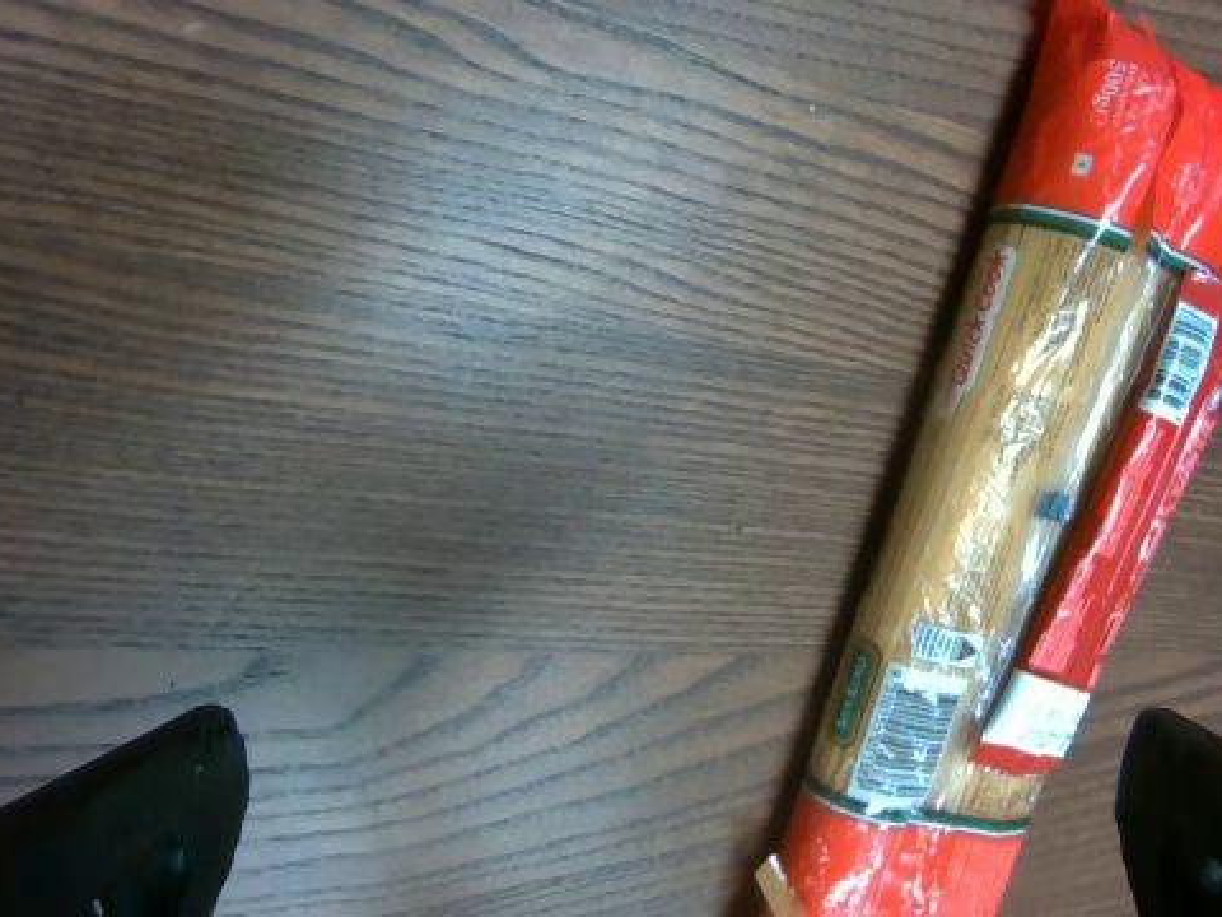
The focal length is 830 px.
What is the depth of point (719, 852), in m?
0.27
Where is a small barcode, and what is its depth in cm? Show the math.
Location: (1190, 340)
Edges: (1162, 415), (1201, 310)
Size in pixels = √((1201 − 1162)² + (415 − 310)²) = 112 px
Physical size ≈ 3.2 cm
Depth = focal length × physical size / size in pixels = 830 × 3.2 / 112 = 23.7 cm
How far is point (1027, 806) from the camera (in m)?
0.27
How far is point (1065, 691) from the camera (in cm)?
24.8
